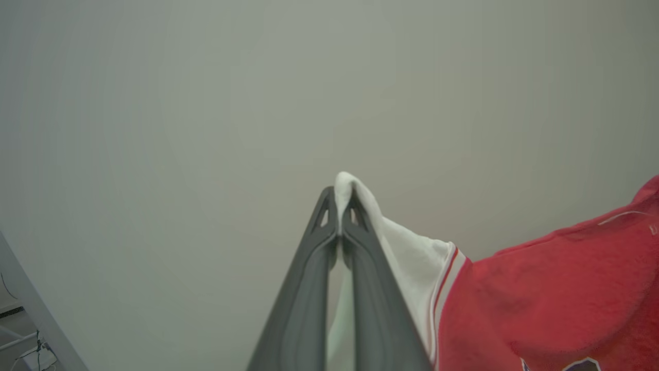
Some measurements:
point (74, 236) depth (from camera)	33.4 centimetres.
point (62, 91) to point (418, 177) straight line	51.0 centimetres.
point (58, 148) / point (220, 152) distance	21.9 centimetres.
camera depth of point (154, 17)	32.0 centimetres.
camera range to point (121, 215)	33.8 centimetres.
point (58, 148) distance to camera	32.3 centimetres.
